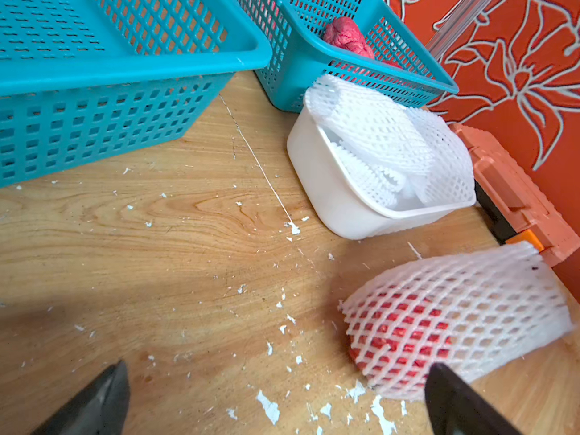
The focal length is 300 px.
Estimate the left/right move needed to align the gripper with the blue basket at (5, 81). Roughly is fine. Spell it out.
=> Left ten centimetres
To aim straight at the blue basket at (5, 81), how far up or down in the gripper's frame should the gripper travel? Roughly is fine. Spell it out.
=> Up eight centimetres
